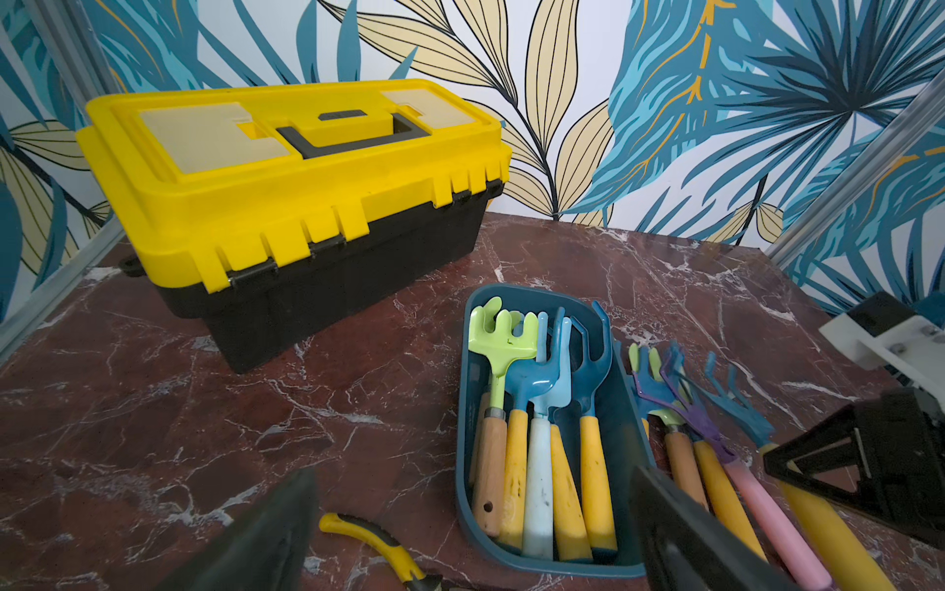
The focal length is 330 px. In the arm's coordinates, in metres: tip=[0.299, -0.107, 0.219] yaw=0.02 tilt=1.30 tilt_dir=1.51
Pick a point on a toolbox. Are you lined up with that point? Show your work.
Toolbox: pixel (293, 198)
Going straight down, the gripper lands: below the picture
Offset right in the picture ~ -0.120 m
Offset up in the picture ~ 0.184 m
Picture right, in the arm's axes = (cos(yaw), sin(yaw)) = (cos(0.02), sin(0.02)) = (1.000, 0.020)
Picture up, in the arm's axes = (-sin(yaw), cos(yaw)) = (-0.020, 1.000)
Move = offset right * picture right + offset up * picture up = -0.120 * (1.000, 0.020) + 0.184 * (-0.020, 1.000) = (-0.124, 0.182) m
New position = tip + move = (0.299, -0.107) + (-0.124, 0.182) = (0.175, 0.075) m
Length of the move = sqrt((-0.124)**2 + 0.182**2) = 0.220 m
Lined up (within 0.02 m)? 0.220 >= 0.02, so no
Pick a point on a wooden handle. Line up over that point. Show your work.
Wooden handle: pixel (487, 493)
Going straight down, the gripper lands: below the picture
Offset right in the picture ~ 0.054 m
Offset up in the picture ~ 0.050 m
Picture right, in the arm's axes = (cos(yaw), sin(yaw)) = (cos(0.02), sin(0.02)) = (1.000, 0.020)
Picture up, in the arm's axes = (-sin(yaw), cos(yaw)) = (-0.020, 1.000)
Move = offset right * picture right + offset up * picture up = 0.054 * (1.000, 0.020) + 0.050 * (-0.020, 1.000) = (0.053, 0.051) m
New position = tip + move = (0.299, -0.107) + (0.053, 0.051) = (0.352, -0.056) m
Length of the move = sqrt(0.053**2 + 0.051**2) = 0.074 m
Lined up already (within 0.02 m)? 0.074 >= 0.02, so no
